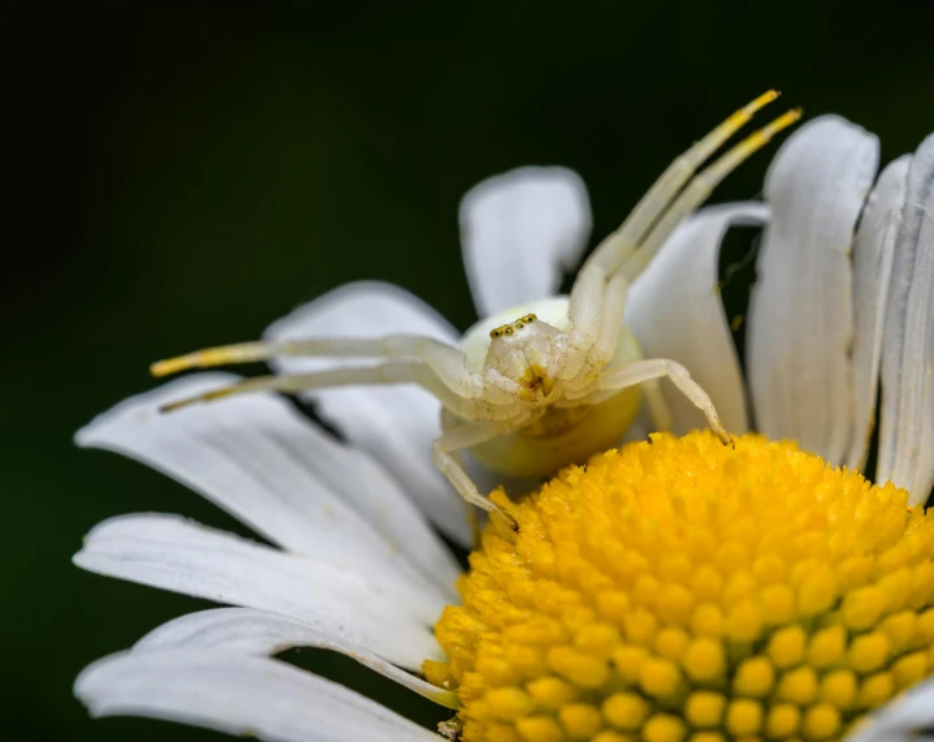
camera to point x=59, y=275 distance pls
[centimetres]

5.8

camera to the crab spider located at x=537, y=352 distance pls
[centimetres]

3.9

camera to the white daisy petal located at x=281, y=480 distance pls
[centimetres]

4.5

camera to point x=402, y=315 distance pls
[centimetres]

5.0

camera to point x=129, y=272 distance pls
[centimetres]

5.7

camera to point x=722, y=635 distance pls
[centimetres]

3.4

